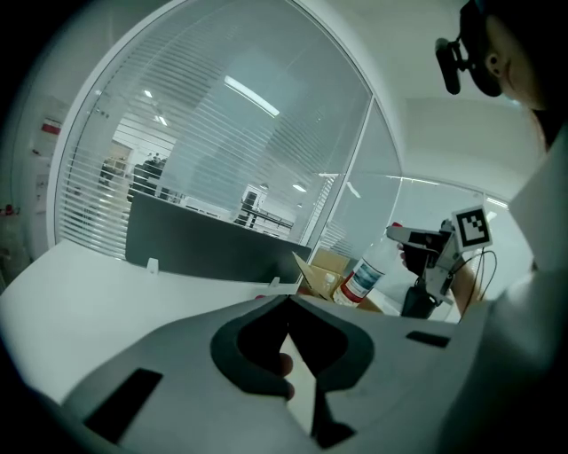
Please report the distance between the lens and point (272,213). A rough figure will do.
Around 25in
hey which is further back, point (317,164) or point (302,244)
Point (302,244)
checking depth order, point (285,283) or point (336,240) nearer the camera?
Point (285,283)
What's the depth of point (365,180) in this frame? A rough figure will do.
Around 38in
What's the camera depth reading for point (194,215)? A rough figure will do.
Around 15in
